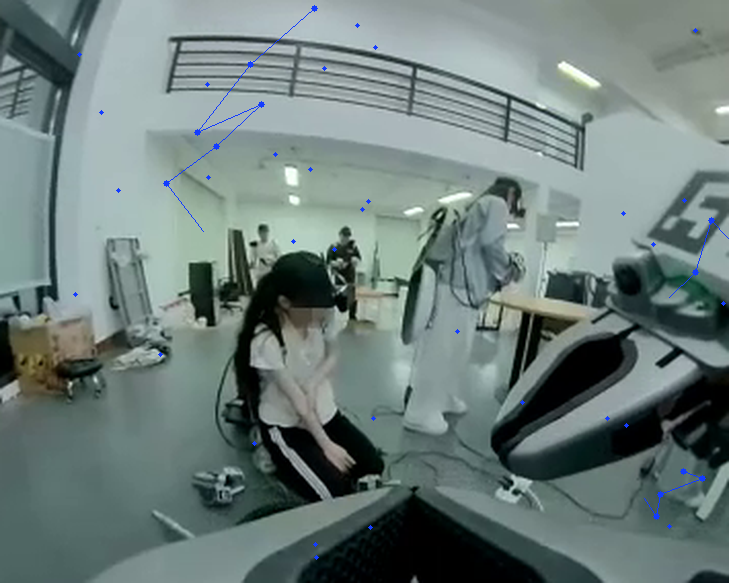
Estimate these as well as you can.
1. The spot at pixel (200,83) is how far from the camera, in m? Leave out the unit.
3.46
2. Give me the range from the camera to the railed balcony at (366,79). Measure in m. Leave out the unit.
3.77
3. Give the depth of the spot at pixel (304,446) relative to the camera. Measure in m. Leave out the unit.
1.12
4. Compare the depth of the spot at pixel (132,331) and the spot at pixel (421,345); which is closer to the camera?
spot at pixel (421,345)
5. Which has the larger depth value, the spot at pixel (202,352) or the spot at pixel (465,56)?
spot at pixel (465,56)
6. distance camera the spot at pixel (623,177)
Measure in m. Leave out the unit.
3.77
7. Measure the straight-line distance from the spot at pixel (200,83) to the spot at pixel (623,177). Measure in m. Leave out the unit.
6.04
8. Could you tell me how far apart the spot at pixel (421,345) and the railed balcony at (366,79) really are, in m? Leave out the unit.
3.76
